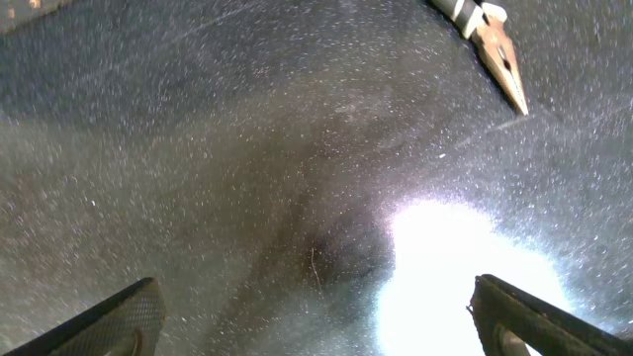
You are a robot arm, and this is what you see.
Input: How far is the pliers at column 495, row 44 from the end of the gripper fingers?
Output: 22.5cm, roughly.
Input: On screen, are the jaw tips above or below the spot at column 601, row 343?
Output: In the 2D image, the jaw tips are above the spot at column 601, row 343.
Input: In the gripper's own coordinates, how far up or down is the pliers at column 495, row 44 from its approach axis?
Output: Move the gripper 5.9cm up.
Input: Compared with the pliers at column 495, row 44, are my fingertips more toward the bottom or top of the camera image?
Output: The fingertips are nearer the bottom of the camera image than the pliers at column 495, row 44.
